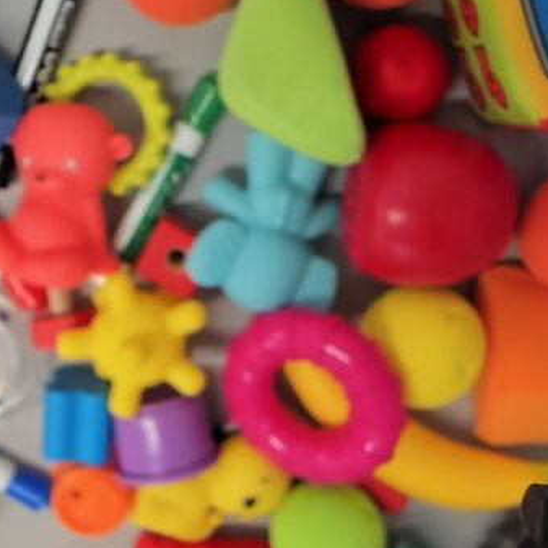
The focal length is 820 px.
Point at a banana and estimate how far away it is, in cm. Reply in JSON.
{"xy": [452, 469], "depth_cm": 43.8}
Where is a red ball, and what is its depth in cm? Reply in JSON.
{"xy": [428, 204], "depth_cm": 35.5}
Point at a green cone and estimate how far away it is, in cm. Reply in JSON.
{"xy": [287, 46], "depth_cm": 32.7}
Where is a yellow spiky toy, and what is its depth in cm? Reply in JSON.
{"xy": [140, 339], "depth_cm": 39.8}
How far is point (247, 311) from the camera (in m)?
0.441
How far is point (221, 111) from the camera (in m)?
0.403
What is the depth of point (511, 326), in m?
0.405
